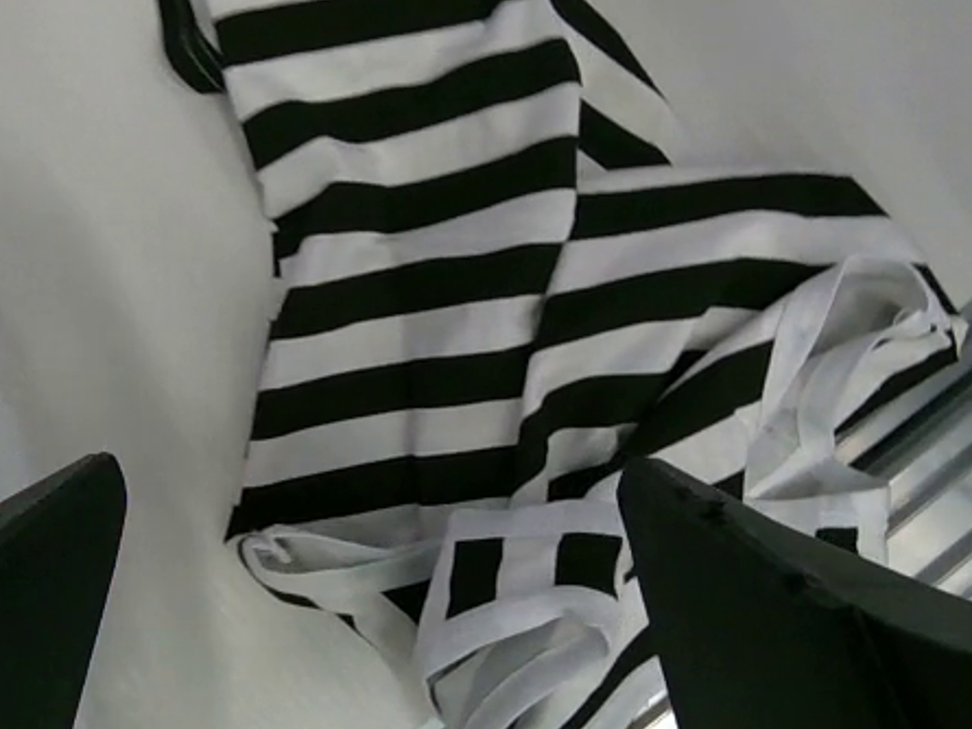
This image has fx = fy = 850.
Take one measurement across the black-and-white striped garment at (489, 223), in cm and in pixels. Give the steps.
True size ≈ 22.9 cm
Edge pixels: (247, 466), (642, 71)
Size in pixels = √((642 - 247)² + (466 - 71)²) = 559 px
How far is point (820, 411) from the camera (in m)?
0.322
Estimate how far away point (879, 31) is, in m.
0.375
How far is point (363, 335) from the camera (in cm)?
33.3
